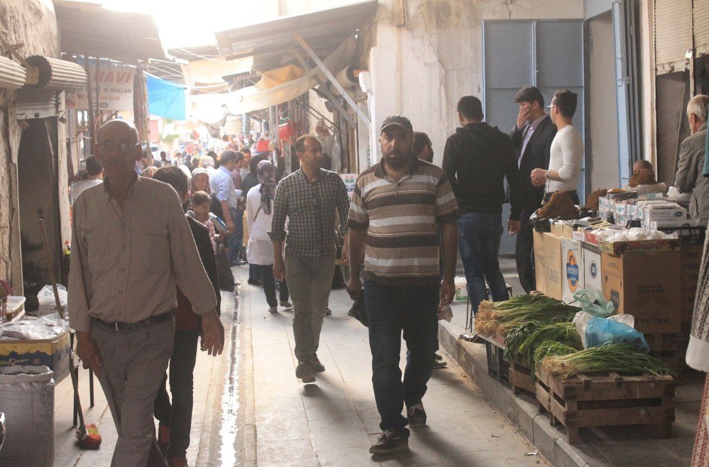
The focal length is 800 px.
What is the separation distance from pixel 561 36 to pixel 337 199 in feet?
19.8

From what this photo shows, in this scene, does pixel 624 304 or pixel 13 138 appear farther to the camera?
pixel 13 138

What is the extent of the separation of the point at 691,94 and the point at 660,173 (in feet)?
3.98

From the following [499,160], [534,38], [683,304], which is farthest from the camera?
[534,38]

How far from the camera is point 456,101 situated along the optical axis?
12.3m

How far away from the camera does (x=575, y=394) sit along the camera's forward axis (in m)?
4.70

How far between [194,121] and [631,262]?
3334 centimetres

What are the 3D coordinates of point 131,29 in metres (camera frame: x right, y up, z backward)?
(-2.91, 2.67, -10.45)

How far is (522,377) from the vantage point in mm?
5699

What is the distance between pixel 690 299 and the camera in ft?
19.0

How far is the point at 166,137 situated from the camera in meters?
43.0

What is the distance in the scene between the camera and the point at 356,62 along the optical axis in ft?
47.6

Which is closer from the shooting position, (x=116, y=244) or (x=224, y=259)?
(x=116, y=244)

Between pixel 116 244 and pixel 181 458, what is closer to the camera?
pixel 116 244

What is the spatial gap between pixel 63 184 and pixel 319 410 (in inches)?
221

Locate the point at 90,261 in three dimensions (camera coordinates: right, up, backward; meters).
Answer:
(-1.33, -0.14, -4.03)

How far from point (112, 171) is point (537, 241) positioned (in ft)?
15.0

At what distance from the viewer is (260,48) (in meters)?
15.0

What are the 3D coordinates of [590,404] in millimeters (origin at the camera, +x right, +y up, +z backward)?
(1397, -1012, -4742)

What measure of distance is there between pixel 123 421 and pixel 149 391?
0.19 metres

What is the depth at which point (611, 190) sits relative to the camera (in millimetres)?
7065

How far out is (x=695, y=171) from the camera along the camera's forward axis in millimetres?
6393

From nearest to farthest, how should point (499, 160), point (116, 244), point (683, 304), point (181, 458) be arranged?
point (116, 244) → point (181, 458) → point (683, 304) → point (499, 160)
